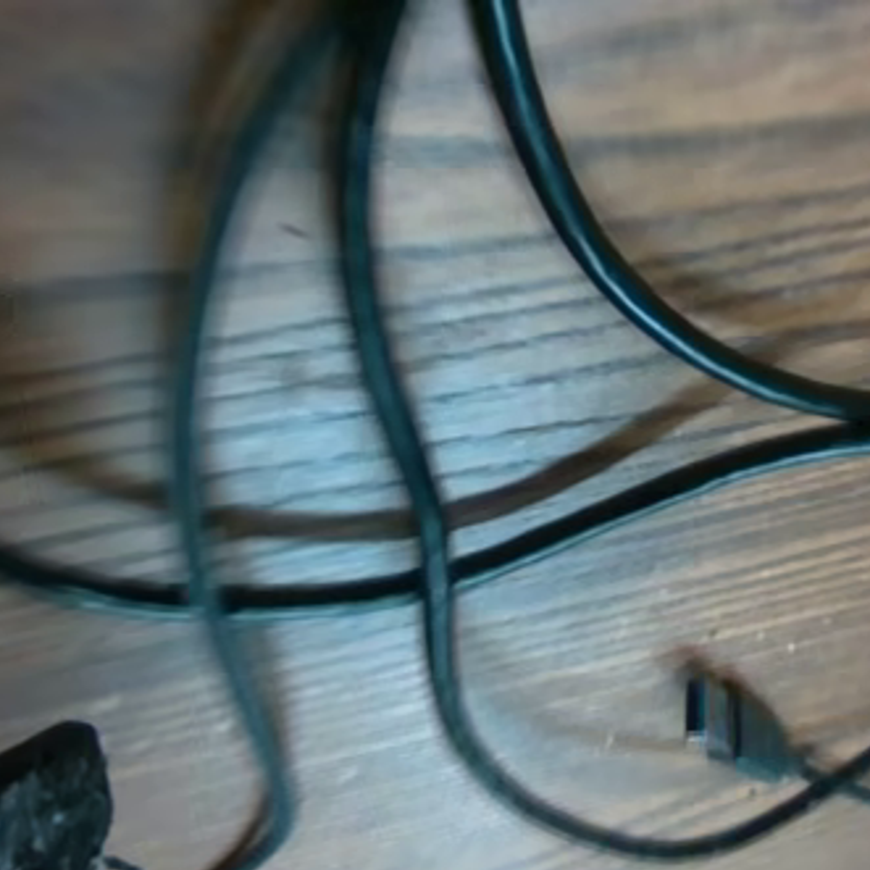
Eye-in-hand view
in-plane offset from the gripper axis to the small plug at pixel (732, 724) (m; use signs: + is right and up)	[0.045, -0.060]
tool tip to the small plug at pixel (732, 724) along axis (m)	0.074
